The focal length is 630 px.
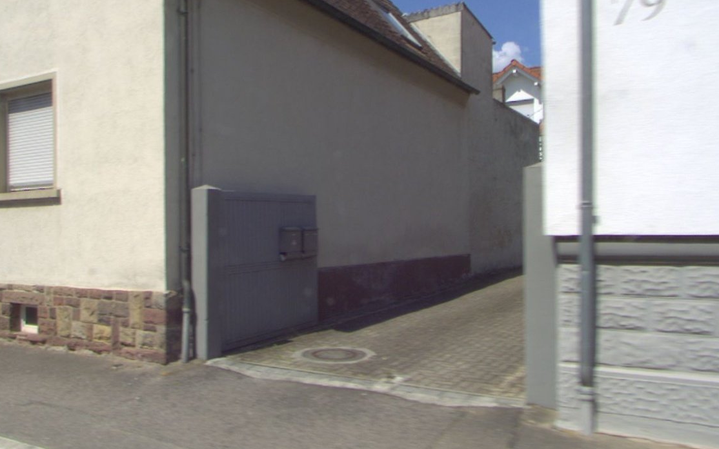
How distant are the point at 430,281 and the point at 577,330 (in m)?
8.58

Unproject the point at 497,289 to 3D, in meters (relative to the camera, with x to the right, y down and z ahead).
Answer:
(2.91, 1.35, 13.94)

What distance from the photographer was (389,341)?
26.6ft

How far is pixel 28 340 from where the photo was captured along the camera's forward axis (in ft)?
25.5

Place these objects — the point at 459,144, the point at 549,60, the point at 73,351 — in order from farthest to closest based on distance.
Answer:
the point at 459,144 > the point at 73,351 > the point at 549,60

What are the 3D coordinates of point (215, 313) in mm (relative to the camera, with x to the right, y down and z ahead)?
(-1610, 953, 6914)

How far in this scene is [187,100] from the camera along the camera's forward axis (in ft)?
22.5

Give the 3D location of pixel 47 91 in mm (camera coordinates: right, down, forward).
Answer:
(-4071, -1666, 7886)

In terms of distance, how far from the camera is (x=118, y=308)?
22.9 ft

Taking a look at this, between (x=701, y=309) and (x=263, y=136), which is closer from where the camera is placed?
(x=701, y=309)

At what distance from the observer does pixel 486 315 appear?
10.4m

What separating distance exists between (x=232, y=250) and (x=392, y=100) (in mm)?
5689

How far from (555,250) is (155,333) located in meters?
4.17

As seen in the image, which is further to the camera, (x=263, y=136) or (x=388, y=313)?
(x=388, y=313)

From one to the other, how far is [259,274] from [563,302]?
160 inches

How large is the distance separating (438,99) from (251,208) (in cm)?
743

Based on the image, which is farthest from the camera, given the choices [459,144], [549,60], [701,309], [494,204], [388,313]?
[494,204]

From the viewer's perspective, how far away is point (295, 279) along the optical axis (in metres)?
8.60

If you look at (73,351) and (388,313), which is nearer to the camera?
(73,351)

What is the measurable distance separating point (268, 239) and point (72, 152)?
2.62m

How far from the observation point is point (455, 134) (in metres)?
15.0

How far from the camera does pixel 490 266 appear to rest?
17347mm

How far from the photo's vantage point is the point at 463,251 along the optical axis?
15.5 meters
